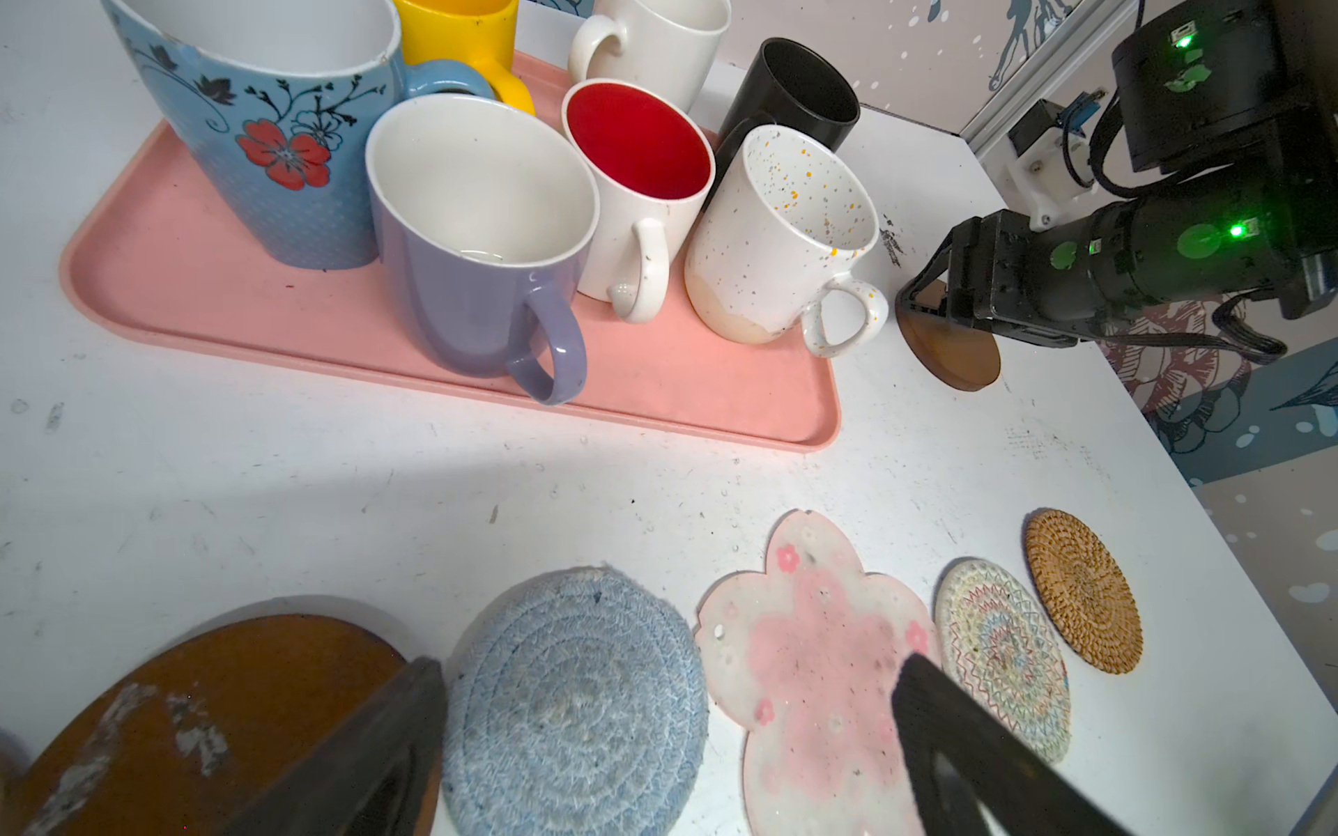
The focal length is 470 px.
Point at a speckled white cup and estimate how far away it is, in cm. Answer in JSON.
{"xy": [787, 230], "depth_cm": 23.4}
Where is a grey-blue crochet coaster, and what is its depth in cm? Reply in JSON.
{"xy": [578, 686], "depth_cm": 19.5}
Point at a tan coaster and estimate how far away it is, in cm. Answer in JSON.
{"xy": [1080, 579], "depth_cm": 34.9}
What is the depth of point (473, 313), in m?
0.190
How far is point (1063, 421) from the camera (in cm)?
44.2
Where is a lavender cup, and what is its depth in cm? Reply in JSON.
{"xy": [485, 196], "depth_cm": 23.4}
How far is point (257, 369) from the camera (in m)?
0.205
